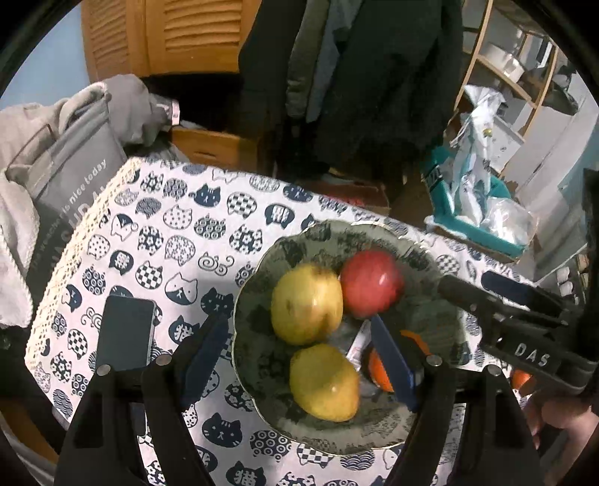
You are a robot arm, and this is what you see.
> Tell me: the spot at pixel x=406, y=102 or the spot at pixel x=230, y=156, which is nearer the camera?
spot at pixel x=406, y=102
> Which is the more distant of the spot at pixel x=462, y=304 and the spot at pixel x=407, y=396?
spot at pixel x=462, y=304
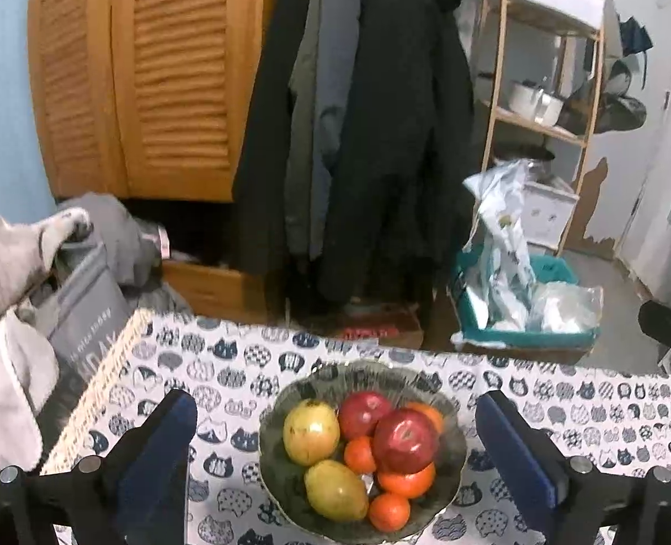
> Tell me: the spot at pixel x=343, y=475 or the spot at pixel x=94, y=308, which is nearer the camera?
spot at pixel x=343, y=475
> Which is the more distant of the spot at pixel x=64, y=220 and the spot at pixel x=510, y=501?
spot at pixel x=64, y=220
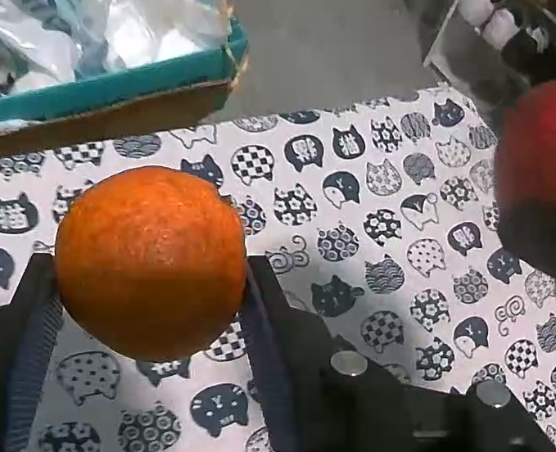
> Tell me: the spot at pixel x=138, y=439 or the spot at pixel x=440, y=369, which is nearer the camera?
spot at pixel x=138, y=439
> Which is the more distant of the spot at pixel x=381, y=269 and the spot at pixel x=291, y=427?
spot at pixel x=381, y=269
